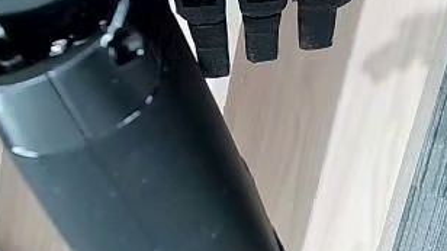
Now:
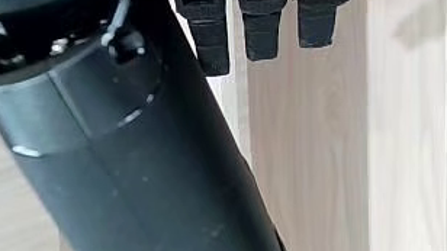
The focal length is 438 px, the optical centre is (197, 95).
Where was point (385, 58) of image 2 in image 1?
[374, 36]
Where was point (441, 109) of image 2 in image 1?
[415, 97]
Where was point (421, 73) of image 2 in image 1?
[405, 58]
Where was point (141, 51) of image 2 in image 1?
on the gripper
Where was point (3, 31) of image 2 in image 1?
on the gripper
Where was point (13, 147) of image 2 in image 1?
on the gripper
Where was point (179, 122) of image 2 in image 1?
on the gripper
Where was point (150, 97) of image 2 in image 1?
on the gripper
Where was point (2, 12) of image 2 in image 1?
on the gripper
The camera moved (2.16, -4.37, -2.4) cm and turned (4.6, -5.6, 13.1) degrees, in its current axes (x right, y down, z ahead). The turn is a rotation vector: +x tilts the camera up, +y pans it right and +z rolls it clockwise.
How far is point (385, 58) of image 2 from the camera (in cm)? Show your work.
Match in image 1: (374, 36)
Lens distortion: small
Corrected for the turn = (374, 36) rotated by (-4.6, 5.6, -13.1) degrees = (408, 25)
Disparity in y = 25 - 58 = -33 px
Pixels from centre = 25 - 95 = -70 px
Depth = (focal length · move down - pixels from centre · move ahead) / disparity = (438 · (-4.37) - (-70) · (-2.4)) / (-33) = (-1914.06 - 168) / (-33) = -2082.06 / (-33) = 63.1 cm
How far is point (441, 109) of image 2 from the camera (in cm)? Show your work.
Match in image 1: (415, 97)
Lens distortion: small
Corrected for the turn = (415, 97) rotated by (-4.6, 5.6, -13.1) degrees = (469, 76)
Disparity in y = 76 - 109 = -33 px
Pixels from centre = 76 - 95 = -19 px
Depth = (focal length · move down - pixels from centre · move ahead) / disparity = (438 · (-4.37) - (-19) · (-2.4)) / (-33) = (-1914.06 - 45.6) / (-33) = -1959.66 / (-33) = 59.4 cm
